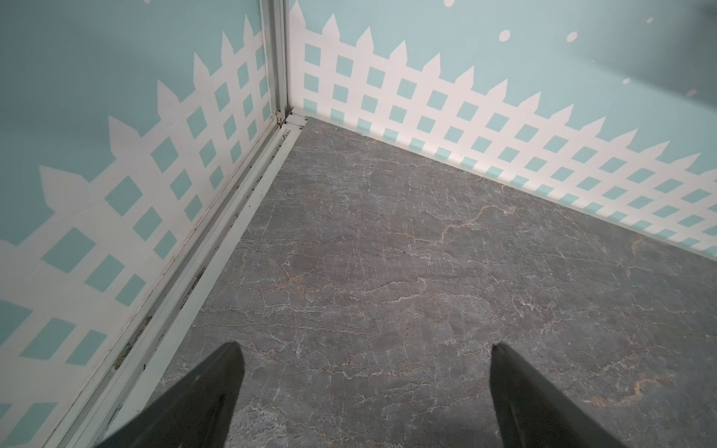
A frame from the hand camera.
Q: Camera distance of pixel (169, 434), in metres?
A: 0.062 m, roughly.
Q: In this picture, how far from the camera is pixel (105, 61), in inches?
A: Close to 7.9 in.
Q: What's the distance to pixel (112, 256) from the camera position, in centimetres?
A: Somewhere near 25.7 cm.
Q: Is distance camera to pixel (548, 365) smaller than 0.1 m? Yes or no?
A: no
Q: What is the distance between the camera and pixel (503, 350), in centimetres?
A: 8.8 cm from the camera.
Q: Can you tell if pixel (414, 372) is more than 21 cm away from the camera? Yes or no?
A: yes
